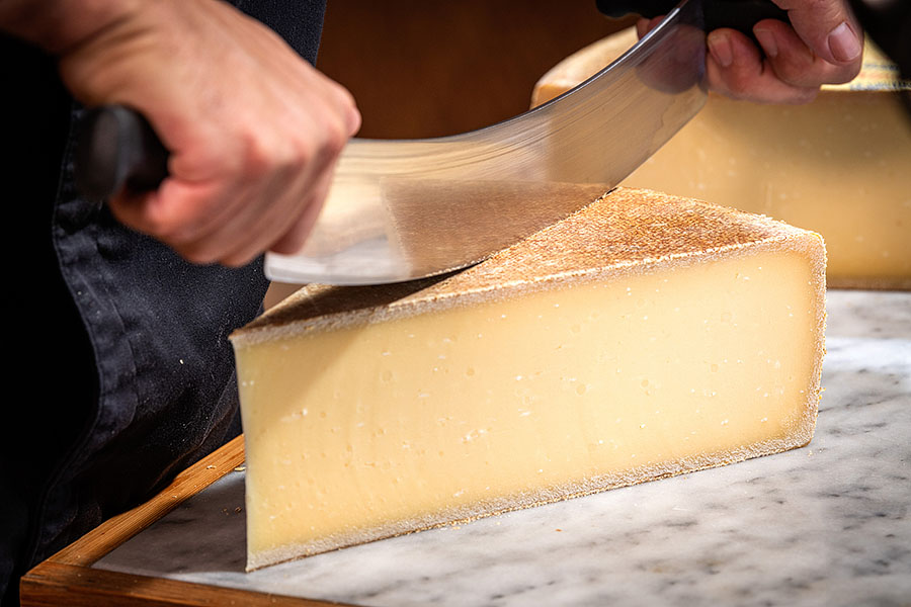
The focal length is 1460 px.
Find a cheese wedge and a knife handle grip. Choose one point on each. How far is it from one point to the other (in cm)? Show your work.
Cheese wedge: at (530, 375), depth ≈ 70.6 cm
Knife handle grip: at (117, 153), depth ≈ 50.1 cm
Gap across the image ≈ 17.6 cm
Depth gap = 70.6 - 50.1 = 20.5 cm
Straight-line distance = √(gap across the image² + depth gap²) = √(17.6² + 20.5²) = 27.0 cm
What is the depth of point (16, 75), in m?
0.621
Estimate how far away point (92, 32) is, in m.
0.515
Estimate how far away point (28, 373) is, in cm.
65.0
